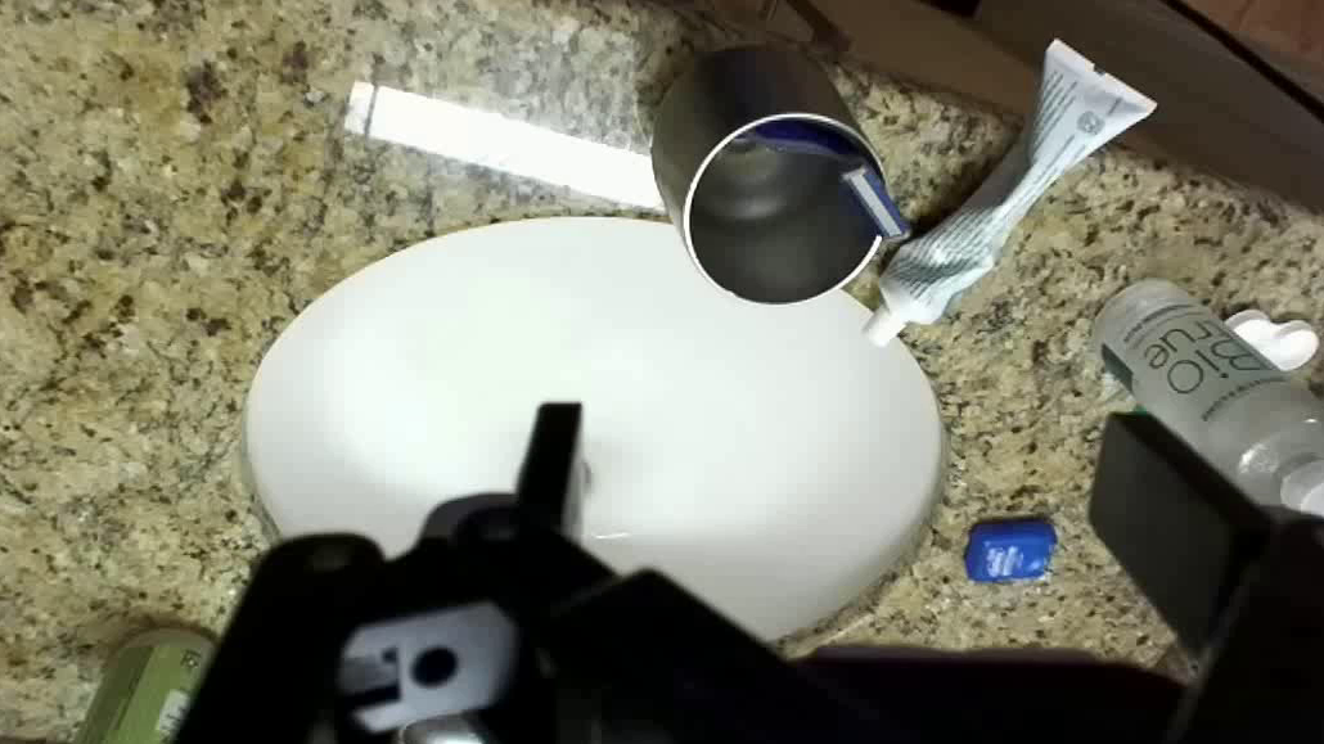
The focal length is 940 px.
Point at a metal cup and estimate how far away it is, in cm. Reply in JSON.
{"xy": [784, 217], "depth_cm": 42.9}
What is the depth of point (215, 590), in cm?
56.7
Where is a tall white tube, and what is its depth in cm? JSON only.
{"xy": [1088, 106], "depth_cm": 42.9}
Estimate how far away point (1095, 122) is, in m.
0.428
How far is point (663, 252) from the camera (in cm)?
49.7
